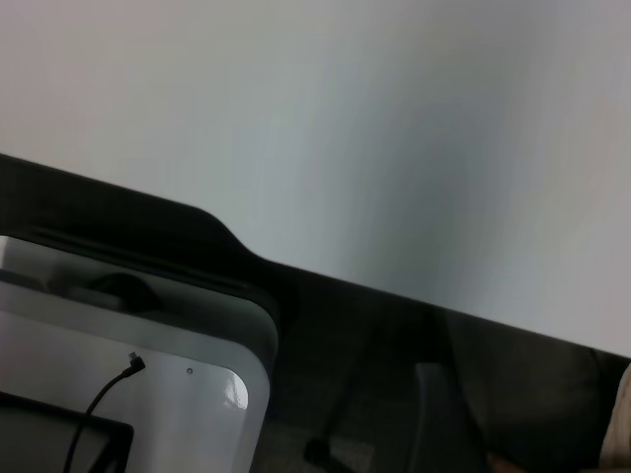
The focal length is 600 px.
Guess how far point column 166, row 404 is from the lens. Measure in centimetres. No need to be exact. Close to 64 centimetres.
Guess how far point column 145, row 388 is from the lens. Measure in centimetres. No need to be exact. Close to 64 centimetres.
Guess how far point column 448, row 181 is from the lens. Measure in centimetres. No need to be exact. Close to 44 centimetres.
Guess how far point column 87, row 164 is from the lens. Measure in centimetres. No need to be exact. Close to 44 centimetres.
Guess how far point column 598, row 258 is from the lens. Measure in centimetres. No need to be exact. Close to 46 centimetres.
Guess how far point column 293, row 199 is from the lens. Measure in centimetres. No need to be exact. Close to 44 centimetres.
